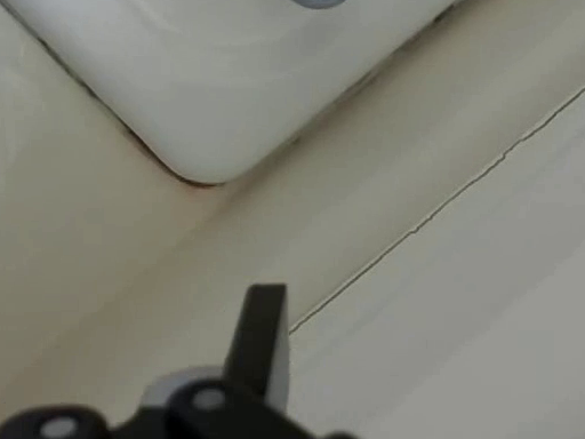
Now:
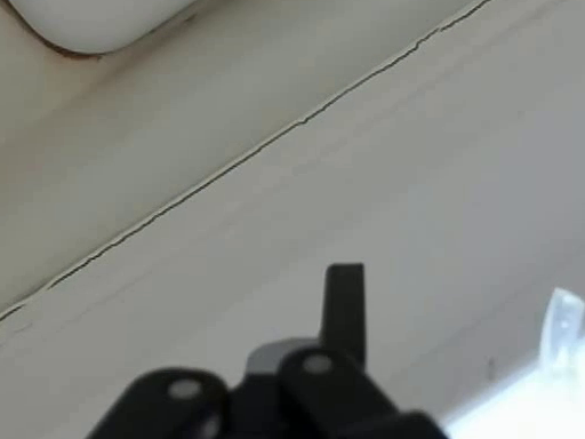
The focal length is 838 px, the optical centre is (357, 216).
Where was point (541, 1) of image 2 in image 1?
out of view
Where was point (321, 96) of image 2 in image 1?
[427, 206]
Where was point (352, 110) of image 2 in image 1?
[456, 216]
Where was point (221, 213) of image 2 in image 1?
[356, 315]
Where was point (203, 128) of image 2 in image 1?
[332, 244]
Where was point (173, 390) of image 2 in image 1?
on the gripper
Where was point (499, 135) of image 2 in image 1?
out of view
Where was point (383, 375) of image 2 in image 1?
out of view
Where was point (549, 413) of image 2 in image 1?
out of view
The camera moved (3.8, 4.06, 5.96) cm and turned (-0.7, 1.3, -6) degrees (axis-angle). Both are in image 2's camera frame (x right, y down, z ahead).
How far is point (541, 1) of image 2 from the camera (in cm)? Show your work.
Same point in image 1: out of view, so can't triangulate
Depth ≈ 32.7 cm
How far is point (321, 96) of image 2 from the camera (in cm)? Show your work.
Same point in image 1: (427, 206)
Lens distortion: small
Without the rotation = (427, 206) rotated by (0.7, -1.3, 6) degrees = (409, 202)
Disparity in y = 202 − 96 = 106 px
Pixels from centre = 202 − 216 = -14 px
Depth = (focal length × move down − pixels from centre × move ahead) / disparity = (838 × 4.06 − (-14) × 5.96) / 106 = (3402.28 − (-83.44)) / 106 = 3485.72 / 106 = 32.9 cm
